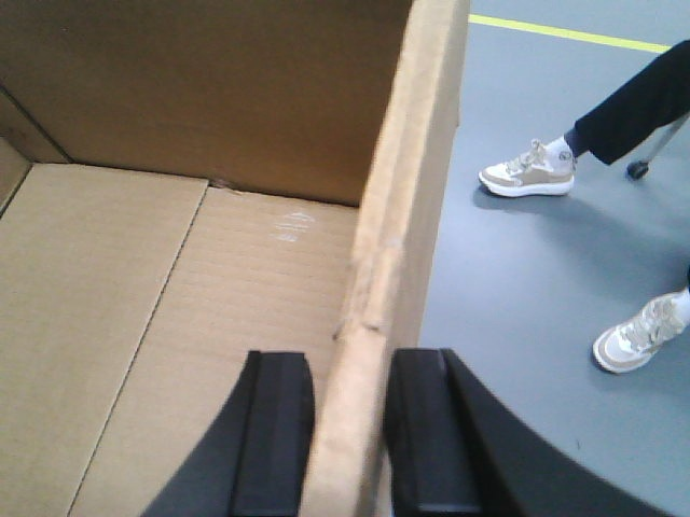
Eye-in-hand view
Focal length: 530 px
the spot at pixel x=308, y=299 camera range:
12.6in
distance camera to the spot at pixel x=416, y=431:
3.4in
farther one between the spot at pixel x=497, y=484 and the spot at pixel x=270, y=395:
the spot at pixel x=270, y=395
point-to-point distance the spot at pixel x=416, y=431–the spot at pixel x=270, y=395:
1.0in
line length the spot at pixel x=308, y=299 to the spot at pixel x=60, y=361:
5.8in
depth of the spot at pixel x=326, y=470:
3.2in
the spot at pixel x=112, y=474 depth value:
11.0in
